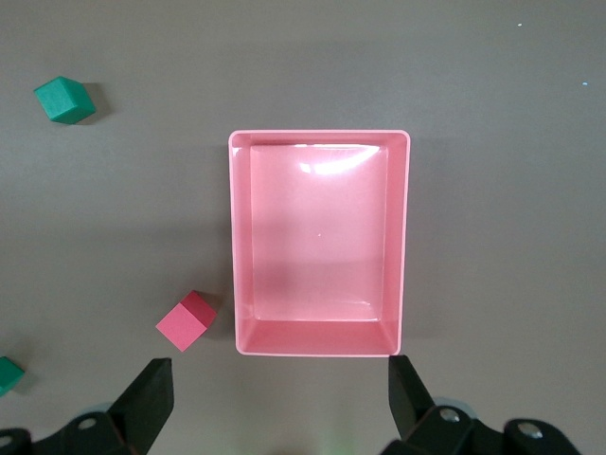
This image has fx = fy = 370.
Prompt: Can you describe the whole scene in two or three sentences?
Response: A plain grey surface is seen from above, with an open, empty pink container near the middle. Two green blocks and one pink block lie to its left, one of the green ones cut off by the edge of the photo. Two black gripper fingers reach in from the bottom.

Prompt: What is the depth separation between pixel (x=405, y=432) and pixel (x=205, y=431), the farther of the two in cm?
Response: 55.6 centimeters

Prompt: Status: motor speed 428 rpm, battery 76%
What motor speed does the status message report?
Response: The motor speed is reported as 428 rpm.

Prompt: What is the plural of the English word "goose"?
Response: The plural of "goose" is "geese".

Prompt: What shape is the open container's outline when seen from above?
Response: A rectangle with rounded corners

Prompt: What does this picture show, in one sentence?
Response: An empty pink tray sits on a grey surface with a few small coloured blocks to its left and black gripper fingers at the bottom edge.

